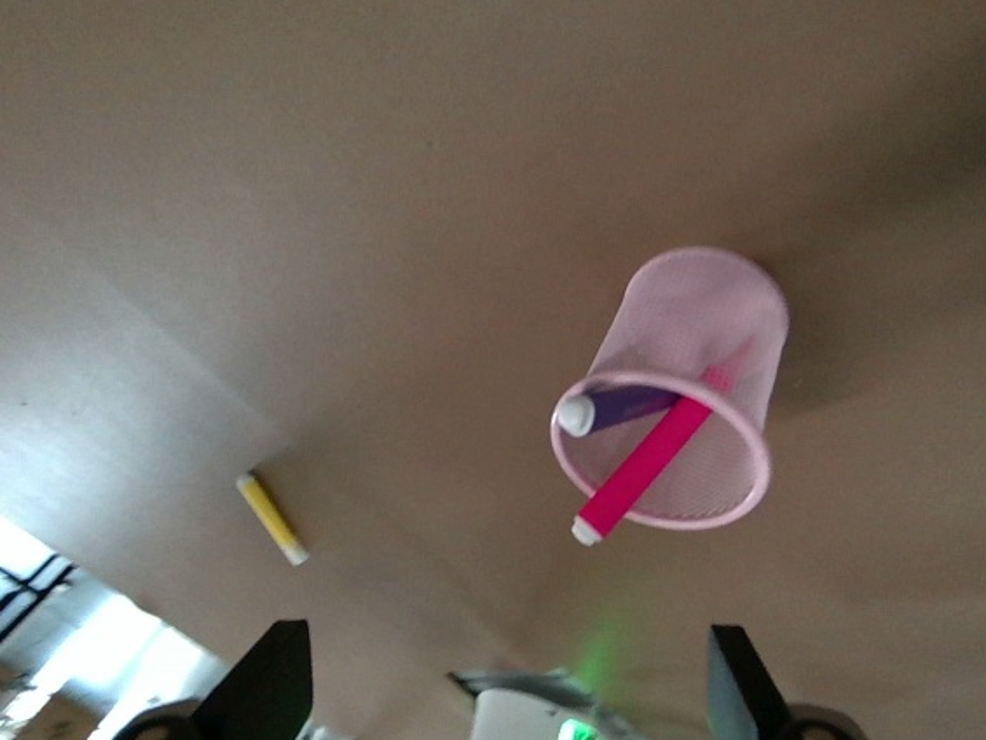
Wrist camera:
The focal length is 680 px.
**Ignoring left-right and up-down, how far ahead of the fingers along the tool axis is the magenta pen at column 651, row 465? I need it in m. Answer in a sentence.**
The remaining forward travel before the fingers are even with the magenta pen at column 651, row 465 is 0.095 metres.

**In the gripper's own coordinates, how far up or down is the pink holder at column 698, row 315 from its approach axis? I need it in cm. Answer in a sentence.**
The up/down offset of the pink holder at column 698, row 315 from the tool axis, in the gripper's own frame, is 7.9 centimetres up.

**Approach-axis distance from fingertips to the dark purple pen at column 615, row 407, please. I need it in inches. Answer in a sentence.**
The forward distance from the fingertips along the approach axis to the dark purple pen at column 615, row 407 is 3.4 inches.

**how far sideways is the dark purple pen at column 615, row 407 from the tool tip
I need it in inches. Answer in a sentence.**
The lateral shift required before the jaws line up with the dark purple pen at column 615, row 407 is 1.2 inches to the right.

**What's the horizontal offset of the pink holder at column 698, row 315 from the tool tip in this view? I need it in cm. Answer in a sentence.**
For the fingers to line up with the pink holder at column 698, row 315, the hand should shift 7.0 centimetres to the right.

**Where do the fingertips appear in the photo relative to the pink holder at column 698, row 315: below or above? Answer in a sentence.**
The fingertips appear below the pink holder at column 698, row 315 in the photo.

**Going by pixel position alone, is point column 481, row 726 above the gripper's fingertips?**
No.

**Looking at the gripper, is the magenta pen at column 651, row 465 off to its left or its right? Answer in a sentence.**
The magenta pen at column 651, row 465 lies to the gripper's right.

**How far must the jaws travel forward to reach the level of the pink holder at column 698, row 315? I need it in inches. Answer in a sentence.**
The pink holder at column 698, row 315 lies ahead of the gripper tips, along the gripper axis, by 5.2 inches.

